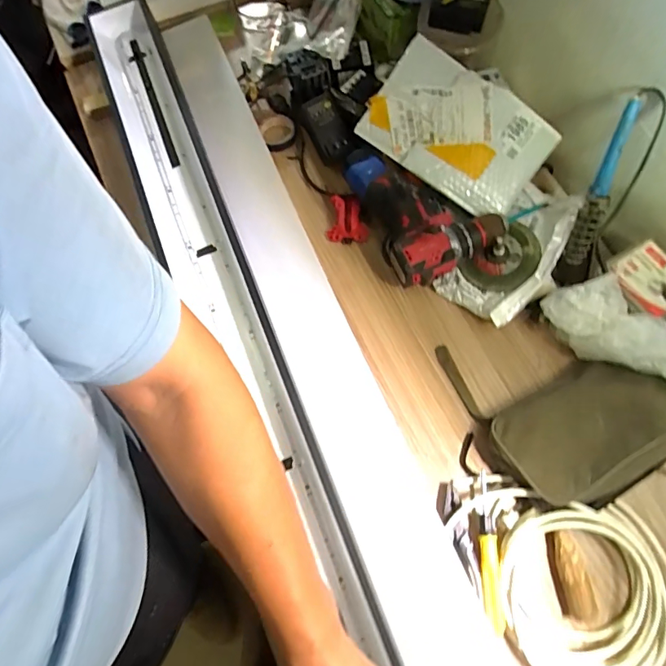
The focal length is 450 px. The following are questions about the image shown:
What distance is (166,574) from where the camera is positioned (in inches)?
15.40

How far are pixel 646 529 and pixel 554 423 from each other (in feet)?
0.508

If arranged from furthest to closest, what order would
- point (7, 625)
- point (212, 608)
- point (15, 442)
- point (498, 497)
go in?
point (212, 608) → point (498, 497) → point (7, 625) → point (15, 442)

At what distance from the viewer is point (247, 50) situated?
2.399 ft

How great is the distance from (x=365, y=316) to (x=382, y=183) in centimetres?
17.3

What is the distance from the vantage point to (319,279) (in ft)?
2.124

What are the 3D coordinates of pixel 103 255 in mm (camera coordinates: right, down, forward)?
(-107, -36, 214)

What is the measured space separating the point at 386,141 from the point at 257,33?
356 mm

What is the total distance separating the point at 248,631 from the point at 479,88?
1024 millimetres

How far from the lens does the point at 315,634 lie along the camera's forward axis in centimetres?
31.9

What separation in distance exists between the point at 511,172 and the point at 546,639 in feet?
1.778

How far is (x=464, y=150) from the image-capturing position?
0.572m

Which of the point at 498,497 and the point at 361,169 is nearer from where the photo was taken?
the point at 498,497

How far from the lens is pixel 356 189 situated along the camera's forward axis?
1.988ft

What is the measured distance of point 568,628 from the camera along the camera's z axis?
47.8 centimetres

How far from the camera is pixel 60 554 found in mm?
246

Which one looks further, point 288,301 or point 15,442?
point 288,301

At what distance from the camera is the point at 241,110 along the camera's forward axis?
0.682 metres

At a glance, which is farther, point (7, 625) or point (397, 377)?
point (397, 377)

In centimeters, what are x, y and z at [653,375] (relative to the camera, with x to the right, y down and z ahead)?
(34.4, 4.5, 47.9)

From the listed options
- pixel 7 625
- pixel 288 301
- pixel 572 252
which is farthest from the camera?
pixel 288 301

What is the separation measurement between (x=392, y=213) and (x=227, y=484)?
42.5cm

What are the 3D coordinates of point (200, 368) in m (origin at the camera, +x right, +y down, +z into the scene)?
(-0.083, 0.022, 0.286)
